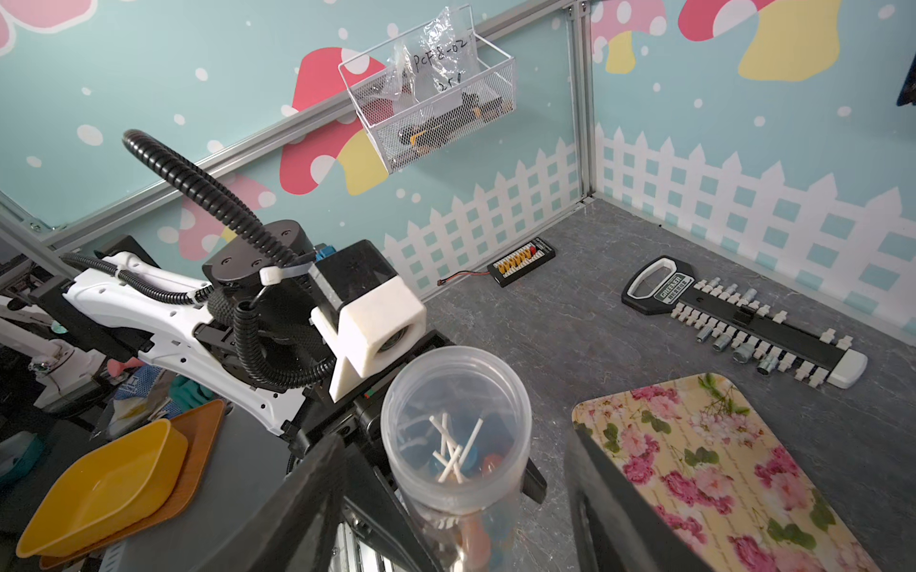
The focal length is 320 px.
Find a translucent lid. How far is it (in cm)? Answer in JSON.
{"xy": [459, 386], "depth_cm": 13.1}
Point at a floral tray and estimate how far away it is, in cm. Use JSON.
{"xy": [688, 442], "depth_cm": 41.2}
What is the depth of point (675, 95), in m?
0.584
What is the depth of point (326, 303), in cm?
14.2
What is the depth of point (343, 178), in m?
0.651
